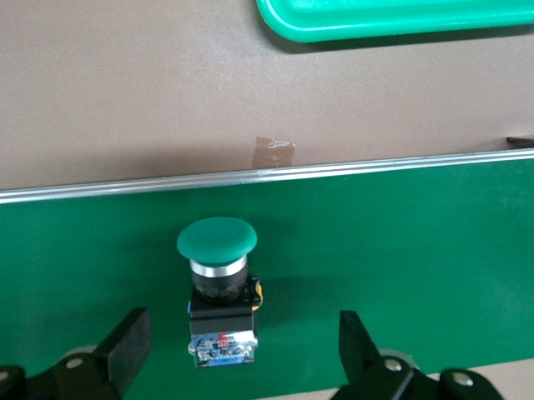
Prompt: Is the green-capped button located at (218, 241) on the left or right of the gripper as seen in the photo?
Response: left

Prompt: Say the move that gets the fingers lined up with the green tray located at (297, 20).
Response: right: 2.9 cm / up: 16.7 cm

Prompt: Looking down the gripper's axis, how far ahead of the tips is the green tray located at (297, 20)?
Response: 5.6 cm

Prompt: Quick one: in the hand's frame, is the green-capped button located at (218, 241) up or down from the tool line, and how far?
Response: up: 4.0 cm

